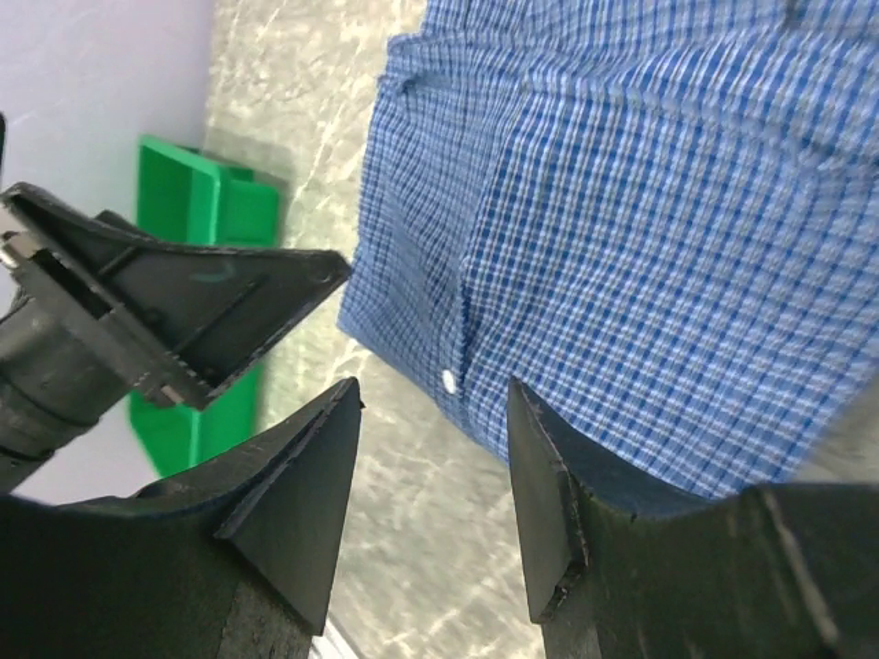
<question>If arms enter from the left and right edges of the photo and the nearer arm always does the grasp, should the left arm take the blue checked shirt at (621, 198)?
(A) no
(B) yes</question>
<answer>A</answer>
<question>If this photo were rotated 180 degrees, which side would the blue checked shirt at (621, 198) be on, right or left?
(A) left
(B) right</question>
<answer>A</answer>
